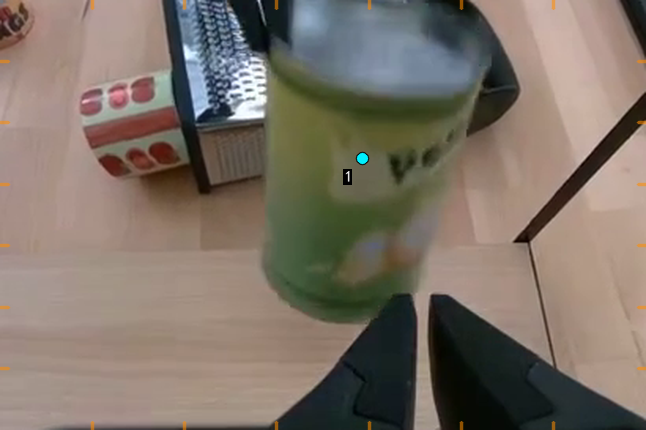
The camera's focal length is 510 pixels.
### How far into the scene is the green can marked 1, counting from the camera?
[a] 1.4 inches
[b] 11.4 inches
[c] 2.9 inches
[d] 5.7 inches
d

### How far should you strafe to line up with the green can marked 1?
left by 0.6 inches

